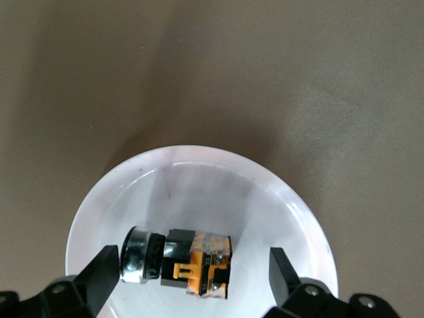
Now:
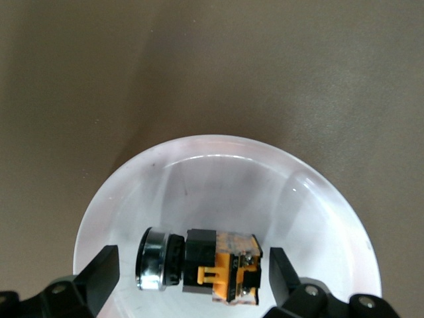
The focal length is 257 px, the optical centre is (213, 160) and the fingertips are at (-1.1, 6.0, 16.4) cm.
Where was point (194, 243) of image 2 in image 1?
[172, 241]
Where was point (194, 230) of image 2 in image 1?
[175, 230]
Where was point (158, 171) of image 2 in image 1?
[145, 176]
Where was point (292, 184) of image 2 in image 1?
[265, 192]
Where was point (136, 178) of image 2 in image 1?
[124, 181]
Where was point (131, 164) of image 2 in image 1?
[119, 169]
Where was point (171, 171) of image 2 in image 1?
[157, 175]
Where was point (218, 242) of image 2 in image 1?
[194, 241]
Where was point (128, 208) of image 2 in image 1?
[117, 209]
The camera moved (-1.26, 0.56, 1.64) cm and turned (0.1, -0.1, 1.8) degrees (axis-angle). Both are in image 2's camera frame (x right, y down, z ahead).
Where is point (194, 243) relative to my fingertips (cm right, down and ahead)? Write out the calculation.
Match in image 1: (172, 241)
Lens distortion: small
With the camera's turn undone = (172, 241) rotated by (-0.1, 0.1, -1.8) degrees = (175, 243)
Parallax in x = 175 − 194 = -19 px
Pixels from centre = 175 − 213 = -38 px
Depth = (focal length × move right − pixels from centre × move ahead) / parallax = (257 × (-1.26) − (-38) × 1.64) / (-19) = (-323.82 − (-62.32)) / (-19) = -261.5 / (-19) = 13.8 cm
Right of the camera = (x − centre x) × depth / focal length = (194 − 213) × 13.8 / 257 = -1.0 cm
Down from the camera = (y − centre y) × depth / focal length = (243 − 160) × 13.8 / 257 = 4.5 cm
Offset = (right, down, depth) − fingertips = (-1.0, 4.5, 13.8) − (-1.1, 6.0, 16.4) = (0.1, -1.5, -2.6) cm
Would the fingertips close on that exact spot? maybe
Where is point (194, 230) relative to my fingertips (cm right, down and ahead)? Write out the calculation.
Match in image 1: (175, 230)
Lens distortion: small
With the camera's turn undone = (175, 230) rotated by (-0.1, 0.1, -1.8) degrees = (178, 232)
Parallax in x = 178 − 194 = -16 px
Pixels from centre = 178 − 213 = -35 px
Depth = (focal length × move right − pixels from centre × move ahead) / parallax = (257 × (-1.26) − (-35) × 1.64) / (-16) = (-323.82 − (-57.4)) / (-16) = -266.42 / (-16) = 16.7 cm
Right of the camera = (x − centre x) × depth / focal length = (194 − 213) × 16.7 / 257 = -1.2 cm
Down from the camera = (y − centre y) × depth / focal length = (230 − 160) × 16.7 / 257 = 4.5 cm
Offset = (right, down, depth) − fingertips = (-1.2, 4.5, 16.7) − (-1.1, 6.0, 16.4) = (-0.1, -1.5, 0.3) cm
Would the fingertips close on that exact spot? maybe
